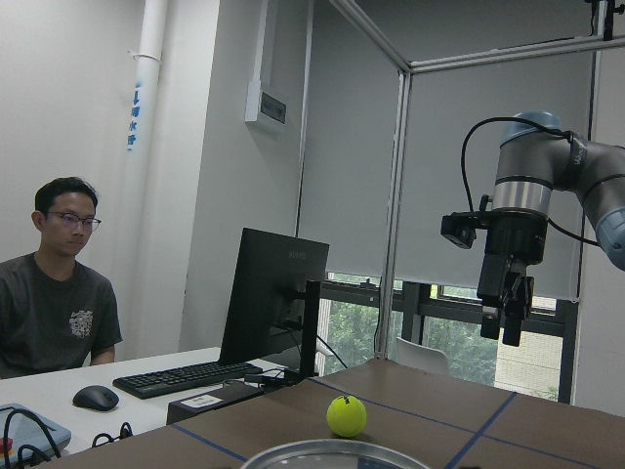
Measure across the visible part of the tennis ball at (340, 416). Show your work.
Actual size ≈ 6.7 cm
Edges: (326, 416), (366, 416)
Size in pixels = 366 − 326 = 40 px
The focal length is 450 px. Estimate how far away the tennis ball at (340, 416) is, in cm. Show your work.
Distance = focal length × actual size ÷ size in pixels = 450 × 6.7 ÷ 40 = 75.4 cm
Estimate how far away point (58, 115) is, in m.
2.32
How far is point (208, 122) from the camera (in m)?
2.37
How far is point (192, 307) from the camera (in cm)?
236.5
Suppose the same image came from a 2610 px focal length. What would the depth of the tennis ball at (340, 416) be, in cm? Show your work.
Distance = focal length × actual size ÷ size in pixels = 2610 × 6.7 ÷ 40 = 437.2 cm
